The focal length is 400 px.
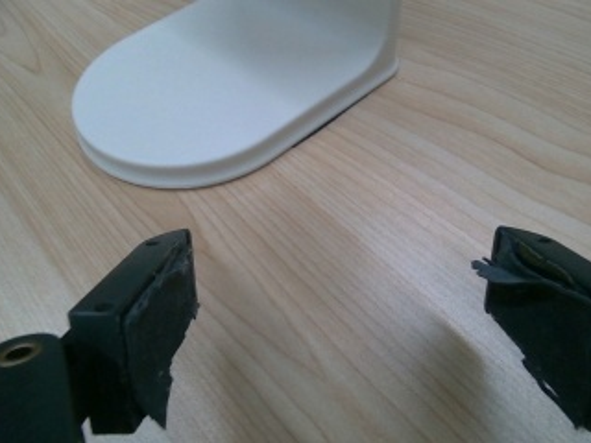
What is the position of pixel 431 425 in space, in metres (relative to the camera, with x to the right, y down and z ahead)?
(0.033, 0.050, 0.097)

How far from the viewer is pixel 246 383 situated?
0.347 feet

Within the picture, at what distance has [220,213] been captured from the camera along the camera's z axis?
0.454ft

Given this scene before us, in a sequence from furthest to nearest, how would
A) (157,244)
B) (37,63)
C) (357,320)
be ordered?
(37,63) > (357,320) > (157,244)

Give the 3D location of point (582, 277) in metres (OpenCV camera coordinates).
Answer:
(0.049, 0.010, 0.066)

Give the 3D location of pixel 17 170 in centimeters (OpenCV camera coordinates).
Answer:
(-10.8, -2.0, 15.8)

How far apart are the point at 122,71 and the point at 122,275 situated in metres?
0.130

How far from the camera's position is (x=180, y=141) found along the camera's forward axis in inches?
5.65

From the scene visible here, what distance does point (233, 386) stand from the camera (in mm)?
105

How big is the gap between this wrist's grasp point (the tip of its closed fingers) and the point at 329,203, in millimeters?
28

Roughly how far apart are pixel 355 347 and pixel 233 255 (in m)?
0.047

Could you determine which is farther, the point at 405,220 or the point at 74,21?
the point at 74,21

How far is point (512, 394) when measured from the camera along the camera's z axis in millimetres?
99

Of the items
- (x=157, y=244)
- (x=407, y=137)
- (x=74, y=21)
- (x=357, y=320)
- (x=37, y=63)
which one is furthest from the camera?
(x=74, y=21)

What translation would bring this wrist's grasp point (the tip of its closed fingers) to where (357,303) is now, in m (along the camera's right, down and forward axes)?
(0.006, 0.017, 0.004)

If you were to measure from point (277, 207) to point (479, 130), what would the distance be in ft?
0.277

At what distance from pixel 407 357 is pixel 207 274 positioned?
63mm

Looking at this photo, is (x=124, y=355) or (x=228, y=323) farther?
(x=228, y=323)

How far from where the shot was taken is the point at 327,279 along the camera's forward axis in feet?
0.398

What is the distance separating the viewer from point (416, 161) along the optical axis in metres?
0.146

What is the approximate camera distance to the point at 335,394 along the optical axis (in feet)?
0.336

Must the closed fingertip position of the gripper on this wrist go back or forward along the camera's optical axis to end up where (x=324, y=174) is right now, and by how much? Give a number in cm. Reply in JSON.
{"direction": "forward", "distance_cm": 3.3}

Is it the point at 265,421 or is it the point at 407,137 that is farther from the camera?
the point at 407,137

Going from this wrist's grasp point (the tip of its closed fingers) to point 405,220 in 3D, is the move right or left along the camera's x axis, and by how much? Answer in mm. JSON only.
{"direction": "right", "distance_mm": 24}

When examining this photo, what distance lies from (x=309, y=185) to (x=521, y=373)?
8.5 centimetres

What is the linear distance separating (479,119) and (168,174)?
4.72 inches

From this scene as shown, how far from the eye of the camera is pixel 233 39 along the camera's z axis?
17.8 cm
